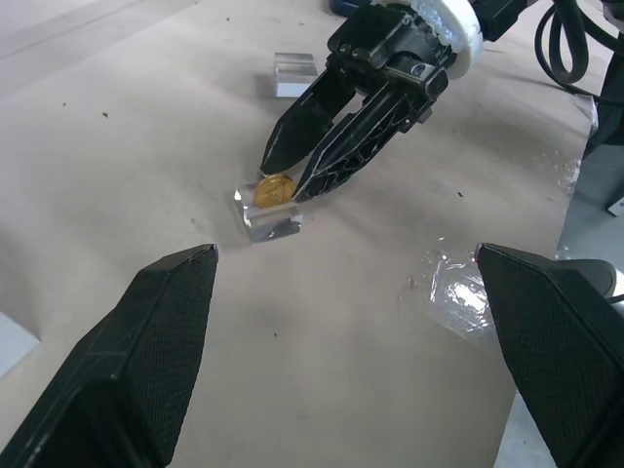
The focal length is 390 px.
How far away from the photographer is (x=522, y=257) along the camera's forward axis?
85 millimetres

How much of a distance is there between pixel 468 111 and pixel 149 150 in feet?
0.808

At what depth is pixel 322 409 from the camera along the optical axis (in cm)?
16.8

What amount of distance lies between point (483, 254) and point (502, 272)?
0.48 inches

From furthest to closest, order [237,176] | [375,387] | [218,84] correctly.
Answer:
[218,84]
[237,176]
[375,387]

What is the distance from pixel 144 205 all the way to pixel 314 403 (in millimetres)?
141

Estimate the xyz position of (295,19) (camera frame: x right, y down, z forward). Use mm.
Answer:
(-15, -202, 357)

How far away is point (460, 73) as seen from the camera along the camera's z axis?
201 millimetres

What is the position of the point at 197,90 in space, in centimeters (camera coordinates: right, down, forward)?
(-8.4, -10.7, 28.0)

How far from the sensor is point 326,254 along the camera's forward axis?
0.217 m

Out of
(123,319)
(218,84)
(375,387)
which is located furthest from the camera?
(218,84)

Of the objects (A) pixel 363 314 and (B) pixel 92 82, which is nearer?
(A) pixel 363 314

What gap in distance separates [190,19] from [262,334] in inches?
11.41

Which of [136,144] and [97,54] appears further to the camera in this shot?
[97,54]

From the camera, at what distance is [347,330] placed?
0.192 m

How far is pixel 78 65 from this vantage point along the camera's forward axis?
278mm

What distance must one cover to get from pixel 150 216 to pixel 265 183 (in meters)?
0.067

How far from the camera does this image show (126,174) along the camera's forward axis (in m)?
0.228

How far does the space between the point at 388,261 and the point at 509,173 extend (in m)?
0.132

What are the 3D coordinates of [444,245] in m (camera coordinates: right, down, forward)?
(0.080, 0.006, 0.233)

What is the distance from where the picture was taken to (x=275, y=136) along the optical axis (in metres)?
0.229

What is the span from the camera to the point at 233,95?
282 mm

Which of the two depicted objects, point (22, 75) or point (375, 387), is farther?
point (22, 75)
